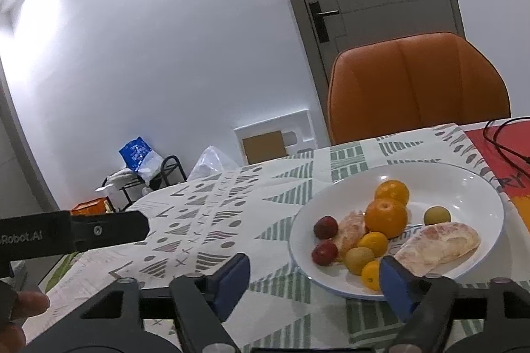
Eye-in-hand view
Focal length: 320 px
Is it true that the part of the white plate located at (472, 201) is anywhere but the left half of the image?
A) yes
B) no
A
Would cropping away the right half of this picture keep the part of the white plate located at (472, 201) in view?
A) no
B) yes
A
